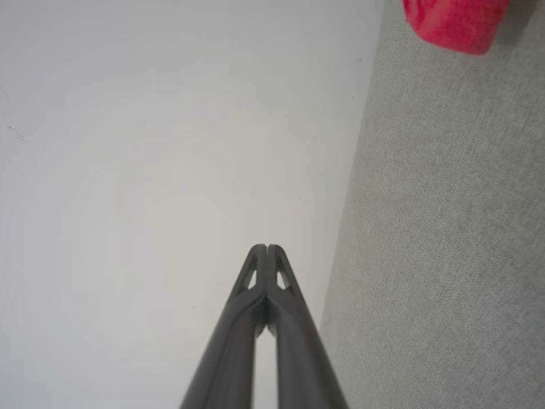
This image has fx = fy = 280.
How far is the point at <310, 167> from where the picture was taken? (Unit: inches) Approximately 24.3 inches
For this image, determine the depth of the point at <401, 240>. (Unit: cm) Approximately 23.8 centimetres
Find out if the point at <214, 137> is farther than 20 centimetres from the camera Yes
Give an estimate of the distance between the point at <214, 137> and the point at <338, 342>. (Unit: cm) Approximately 42.9 centimetres
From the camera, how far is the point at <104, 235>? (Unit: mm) Approximately 631 millimetres
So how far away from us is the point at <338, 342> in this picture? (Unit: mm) Approximately 402 millimetres
